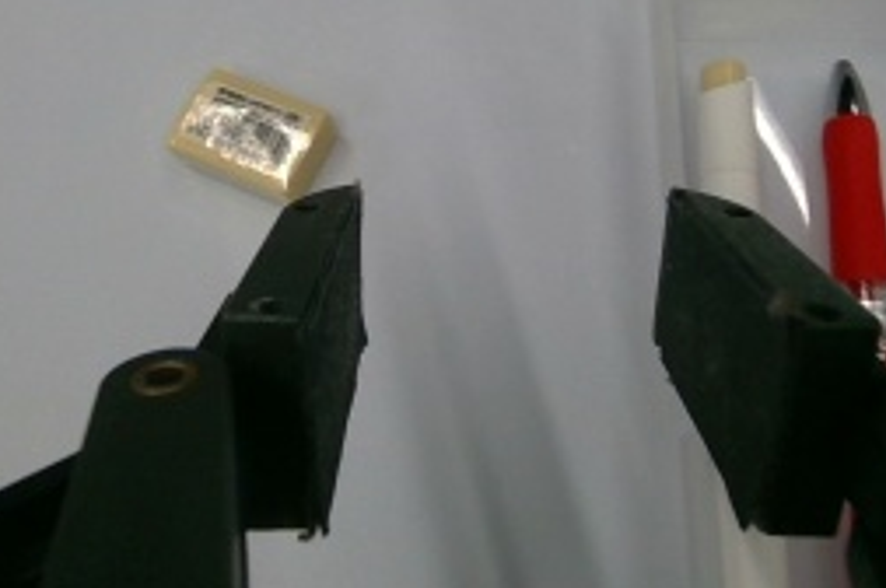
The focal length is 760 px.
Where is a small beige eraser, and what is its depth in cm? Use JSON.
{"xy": [246, 134], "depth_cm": 17.6}
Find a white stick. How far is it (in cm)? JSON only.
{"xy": [730, 145], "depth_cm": 16.5}
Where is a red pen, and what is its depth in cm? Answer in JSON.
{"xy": [852, 197], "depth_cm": 16.1}
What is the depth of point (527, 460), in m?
0.157
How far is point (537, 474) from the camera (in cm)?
15.5
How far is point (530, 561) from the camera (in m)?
0.149
